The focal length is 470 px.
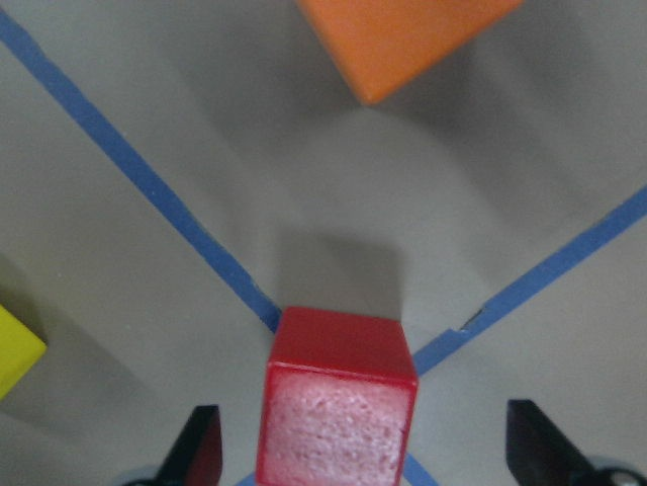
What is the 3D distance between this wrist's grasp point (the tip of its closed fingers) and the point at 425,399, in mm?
56

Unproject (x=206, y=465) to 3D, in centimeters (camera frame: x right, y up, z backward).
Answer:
(-3.3, -6.1, -13.0)

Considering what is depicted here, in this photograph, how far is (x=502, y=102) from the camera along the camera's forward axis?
0.172 metres

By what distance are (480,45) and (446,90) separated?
1.9 cm

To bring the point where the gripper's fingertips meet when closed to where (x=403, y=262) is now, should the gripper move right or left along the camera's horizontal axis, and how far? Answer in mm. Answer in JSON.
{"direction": "right", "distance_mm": 20}

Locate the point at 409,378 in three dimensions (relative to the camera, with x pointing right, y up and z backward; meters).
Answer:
(0.027, -0.044, -0.153)

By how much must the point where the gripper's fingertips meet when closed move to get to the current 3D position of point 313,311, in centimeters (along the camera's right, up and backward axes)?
(-1.7, 3.0, -3.4)

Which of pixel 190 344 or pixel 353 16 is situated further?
pixel 190 344

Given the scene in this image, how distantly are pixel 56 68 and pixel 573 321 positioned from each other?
0.227m

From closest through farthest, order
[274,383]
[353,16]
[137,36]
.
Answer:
[353,16], [274,383], [137,36]

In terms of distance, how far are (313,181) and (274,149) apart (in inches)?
0.77

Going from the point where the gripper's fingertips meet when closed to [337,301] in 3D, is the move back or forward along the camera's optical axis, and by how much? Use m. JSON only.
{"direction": "forward", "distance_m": 0.036}

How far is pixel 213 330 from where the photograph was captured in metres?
0.202

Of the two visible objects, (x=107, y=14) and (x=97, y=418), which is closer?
(x=107, y=14)

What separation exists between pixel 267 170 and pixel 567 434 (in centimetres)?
17.3

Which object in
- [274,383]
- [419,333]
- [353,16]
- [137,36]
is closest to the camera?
[353,16]

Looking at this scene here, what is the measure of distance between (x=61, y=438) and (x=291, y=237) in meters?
0.148

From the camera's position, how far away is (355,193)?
7.23 inches

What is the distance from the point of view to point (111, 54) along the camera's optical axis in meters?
0.175

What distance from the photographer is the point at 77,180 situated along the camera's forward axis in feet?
0.616

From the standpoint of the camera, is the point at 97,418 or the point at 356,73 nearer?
the point at 356,73

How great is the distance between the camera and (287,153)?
0.181 metres

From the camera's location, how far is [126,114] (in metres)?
0.180

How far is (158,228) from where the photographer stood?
0.191m

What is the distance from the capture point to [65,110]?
18.1 cm

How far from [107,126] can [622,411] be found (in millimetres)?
244

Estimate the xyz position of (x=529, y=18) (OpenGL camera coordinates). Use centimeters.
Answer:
(7.2, 7.9, -16.5)
